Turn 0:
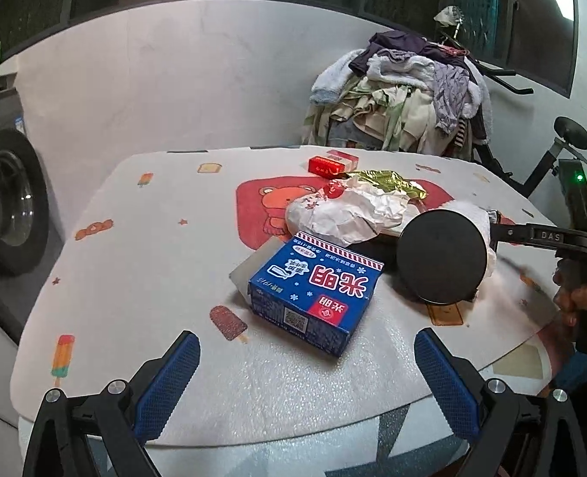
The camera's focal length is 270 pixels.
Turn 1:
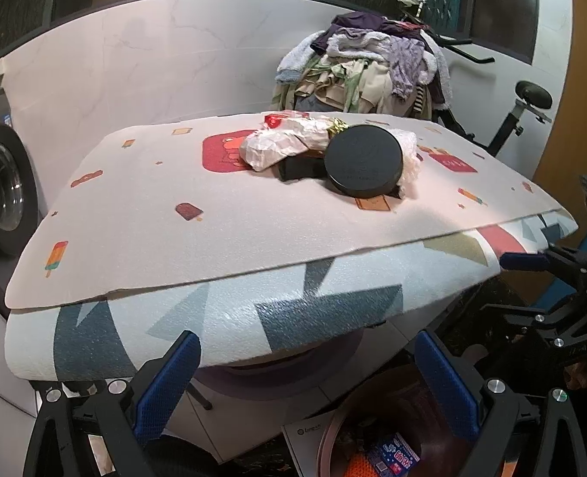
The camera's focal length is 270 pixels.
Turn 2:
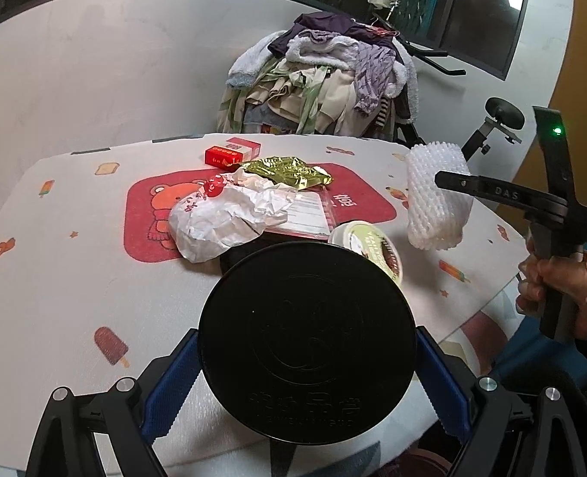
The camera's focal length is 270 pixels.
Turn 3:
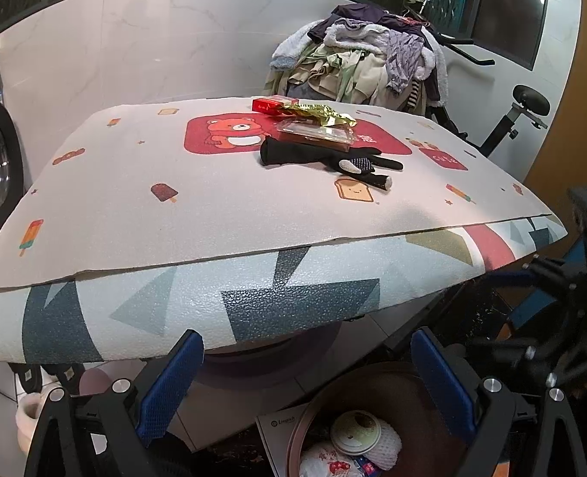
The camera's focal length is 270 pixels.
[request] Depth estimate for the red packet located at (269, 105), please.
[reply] 45.8 cm.
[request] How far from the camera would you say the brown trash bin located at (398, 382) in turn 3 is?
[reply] 32.6 cm.
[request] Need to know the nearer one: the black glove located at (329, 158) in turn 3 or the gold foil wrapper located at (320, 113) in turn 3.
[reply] The black glove.
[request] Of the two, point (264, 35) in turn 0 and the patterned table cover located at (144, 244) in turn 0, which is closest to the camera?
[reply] The patterned table cover located at (144, 244) in turn 0.
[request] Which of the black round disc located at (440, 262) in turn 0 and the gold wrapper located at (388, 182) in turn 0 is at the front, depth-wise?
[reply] The black round disc.
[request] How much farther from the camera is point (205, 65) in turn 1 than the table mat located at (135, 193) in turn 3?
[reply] 72.3 cm.
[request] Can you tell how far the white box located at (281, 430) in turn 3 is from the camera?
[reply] 43.0 cm.
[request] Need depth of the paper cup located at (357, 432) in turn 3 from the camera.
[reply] 35.3 cm.
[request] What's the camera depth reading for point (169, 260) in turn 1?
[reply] 21.0 cm.
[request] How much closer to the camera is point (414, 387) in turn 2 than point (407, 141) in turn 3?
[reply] 29.3 cm.
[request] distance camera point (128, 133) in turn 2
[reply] 88.5 cm.
